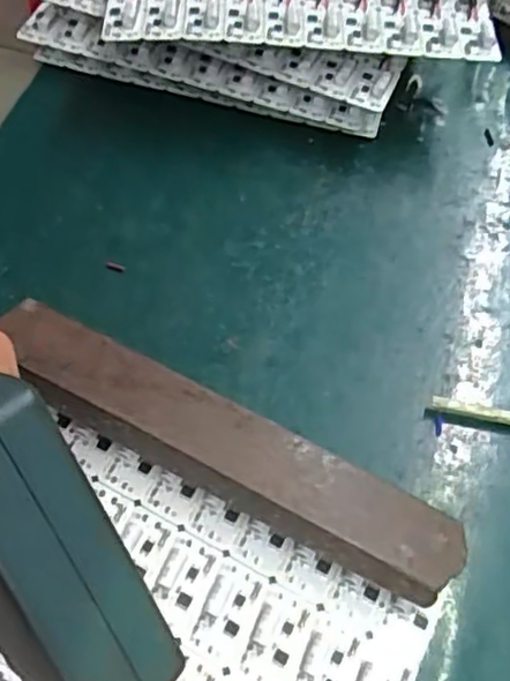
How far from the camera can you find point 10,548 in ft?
0.46

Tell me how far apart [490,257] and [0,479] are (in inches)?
10.69

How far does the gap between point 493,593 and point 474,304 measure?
0.13 m

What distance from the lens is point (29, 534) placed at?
14.3 centimetres

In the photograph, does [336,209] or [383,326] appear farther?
[336,209]

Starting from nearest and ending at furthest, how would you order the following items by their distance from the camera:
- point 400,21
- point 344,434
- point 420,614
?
point 420,614
point 344,434
point 400,21

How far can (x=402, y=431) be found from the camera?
29.8 centimetres

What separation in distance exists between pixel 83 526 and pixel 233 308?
0.18 m

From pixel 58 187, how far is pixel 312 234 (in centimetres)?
13.1

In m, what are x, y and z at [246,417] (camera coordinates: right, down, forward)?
(-0.003, 0.030, 0.280)

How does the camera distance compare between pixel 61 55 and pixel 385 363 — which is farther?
pixel 61 55

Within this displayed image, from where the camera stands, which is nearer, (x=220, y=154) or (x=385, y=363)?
(x=385, y=363)

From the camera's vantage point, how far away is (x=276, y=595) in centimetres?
26.3

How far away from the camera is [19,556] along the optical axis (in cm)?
14.2

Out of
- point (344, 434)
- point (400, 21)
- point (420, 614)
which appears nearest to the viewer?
point (420, 614)

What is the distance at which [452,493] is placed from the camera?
0.29 meters

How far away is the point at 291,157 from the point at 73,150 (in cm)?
11.4

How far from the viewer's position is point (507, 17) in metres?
0.43

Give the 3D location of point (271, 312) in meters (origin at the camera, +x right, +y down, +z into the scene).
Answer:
(0.008, -0.013, 0.324)

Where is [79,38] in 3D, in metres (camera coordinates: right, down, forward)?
(-0.096, -0.165, 0.380)

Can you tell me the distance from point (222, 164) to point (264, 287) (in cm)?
7.8

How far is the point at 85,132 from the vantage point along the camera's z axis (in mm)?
373

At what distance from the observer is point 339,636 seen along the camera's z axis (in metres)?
0.26
